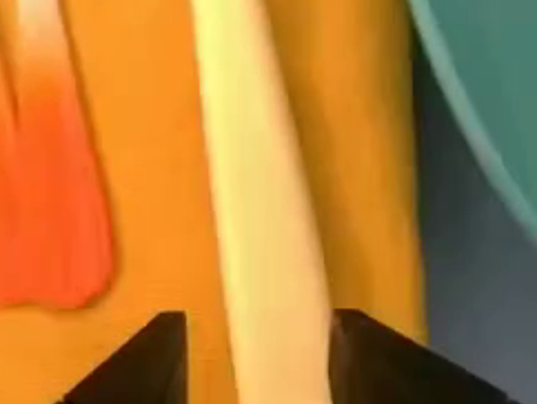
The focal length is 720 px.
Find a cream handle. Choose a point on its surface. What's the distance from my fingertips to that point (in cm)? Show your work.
Where the fingertips would meet: pixel (255, 336), depth ≈ 10.9 cm
Cream handle: pixel (267, 236), depth ≈ 13.0 cm
Ahead = object depth − fingertip depth = 13.0 − 10.9 = 2.1 cm
Right of the fingertips ≈ 0.4 cm
Down from the fingertips ≈ -1.4 cm
Straight-line distance = √(ahead² + right² + down²) = √(2.1² + 0.4² + (-1.4)²) = 2.6 cm
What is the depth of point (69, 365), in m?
0.151
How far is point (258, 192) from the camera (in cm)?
13.1
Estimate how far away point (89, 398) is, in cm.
7.5
